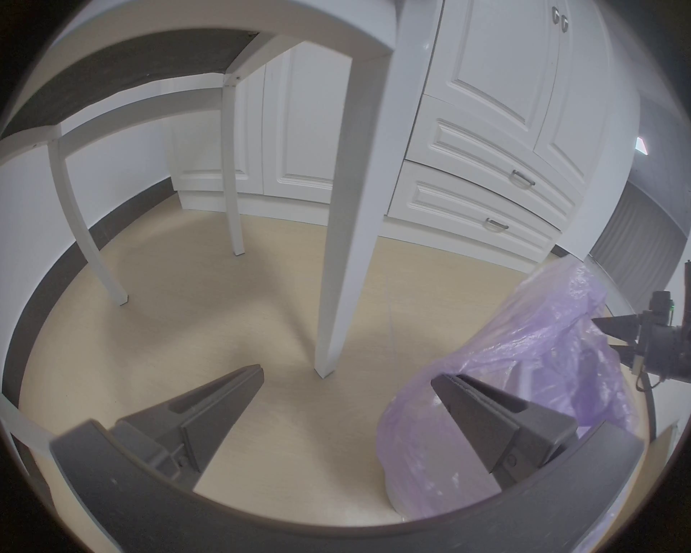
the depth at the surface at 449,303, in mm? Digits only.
449
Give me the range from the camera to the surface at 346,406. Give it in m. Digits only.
0.246
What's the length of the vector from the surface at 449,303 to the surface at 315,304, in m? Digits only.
0.343
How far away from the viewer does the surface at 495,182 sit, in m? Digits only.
0.437
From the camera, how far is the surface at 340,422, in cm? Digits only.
22.7
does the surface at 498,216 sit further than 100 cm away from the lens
No.
